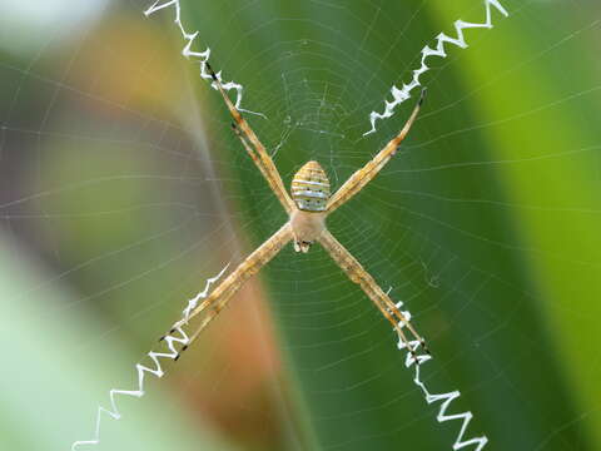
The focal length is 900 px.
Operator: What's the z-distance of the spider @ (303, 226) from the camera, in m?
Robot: roughly 0.110 meters
